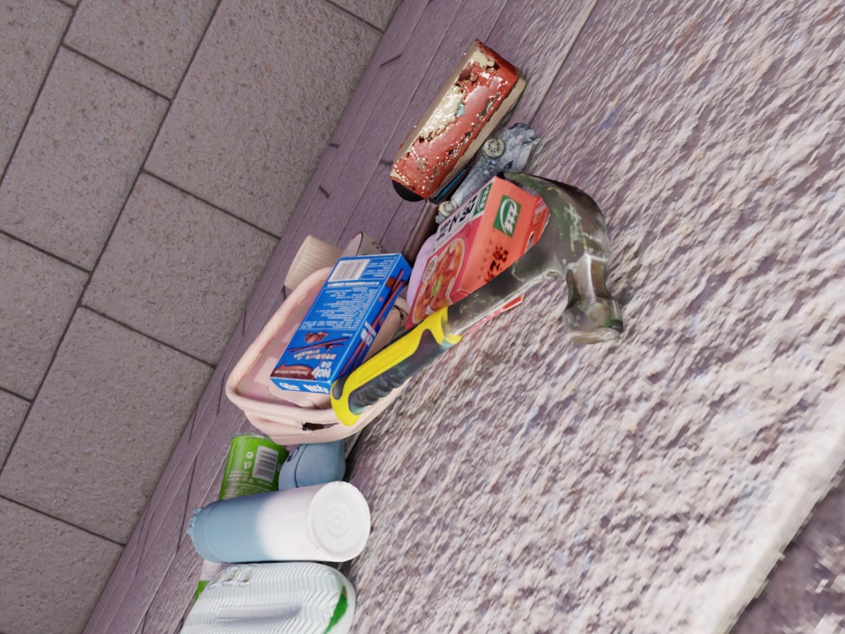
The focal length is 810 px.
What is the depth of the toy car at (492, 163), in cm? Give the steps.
Opposite edges: (439, 204), (542, 139)
Real span: about 11.0 cm
Span in the image = sqrt((542 - 439)^2 + (204 - 139)^2) = 122 px
Distance = focal length * real span / span in the image = 810 * 11.0 / 122 = 73.0 cm
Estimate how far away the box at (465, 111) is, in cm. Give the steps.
Opposite edges: (504, 58), (402, 199)
Real span: about 19.1 cm
Span in the image = sqrt((504 - 402)^2 + (199 - 58)^2) = 174 px
Distance = focal length * real span / span in the image = 810 * 19.1 / 174 = 88.9 cm
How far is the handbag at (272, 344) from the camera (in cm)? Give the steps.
Opposite edges: (392, 308), (287, 446)
Real span: about 17.6 cm
Span in the image = sqrt((392 - 287)^2 + (446 - 308)^2) = 173 px
Distance = focal length * real span / span in the image = 810 * 17.6 / 173 = 82.4 cm
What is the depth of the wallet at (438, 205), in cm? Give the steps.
Opposite edges: (474, 159), (405, 256)
Real span: about 12.3 cm
Span in the image = sqrt((474 - 405)^2 + (256 - 159)^2) = 119 px
Distance = focal length * real span / span in the image = 810 * 12.3 / 119 = 83.7 cm
